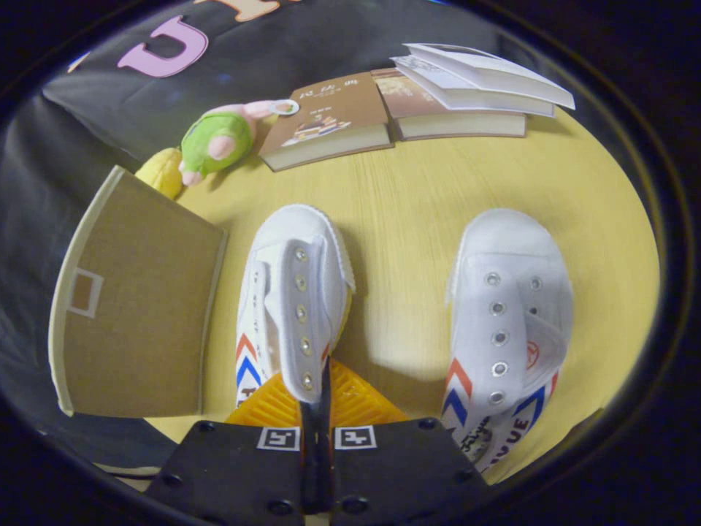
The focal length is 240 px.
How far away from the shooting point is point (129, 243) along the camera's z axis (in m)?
0.146

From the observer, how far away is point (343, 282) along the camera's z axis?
0.475ft

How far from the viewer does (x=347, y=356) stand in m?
0.179

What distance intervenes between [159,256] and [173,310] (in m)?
0.064

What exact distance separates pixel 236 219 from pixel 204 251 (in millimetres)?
68

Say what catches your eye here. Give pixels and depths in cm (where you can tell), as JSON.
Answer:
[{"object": "green-pink plush toy", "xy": [220, 139], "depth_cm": 25.2}, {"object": "open white booklet", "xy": [487, 77]}, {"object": "yellow wood-grain table", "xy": [413, 189], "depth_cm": 21.4}]

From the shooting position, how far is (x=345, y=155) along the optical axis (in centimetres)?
25.6

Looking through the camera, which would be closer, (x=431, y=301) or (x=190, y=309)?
(x=431, y=301)

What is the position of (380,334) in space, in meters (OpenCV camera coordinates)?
(0.024, 0.064, 0.180)

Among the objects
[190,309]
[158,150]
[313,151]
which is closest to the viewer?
[190,309]

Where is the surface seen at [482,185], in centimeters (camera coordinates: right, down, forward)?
(12.7, -8.3, 19.2)

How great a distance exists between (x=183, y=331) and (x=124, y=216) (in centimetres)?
14.8

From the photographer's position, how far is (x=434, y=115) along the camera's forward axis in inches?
7.91

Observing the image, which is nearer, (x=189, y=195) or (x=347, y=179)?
(x=347, y=179)

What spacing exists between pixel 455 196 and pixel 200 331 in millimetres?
306

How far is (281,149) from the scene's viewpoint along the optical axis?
0.250m

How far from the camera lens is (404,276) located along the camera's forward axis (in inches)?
7.50

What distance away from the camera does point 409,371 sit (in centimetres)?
16.1
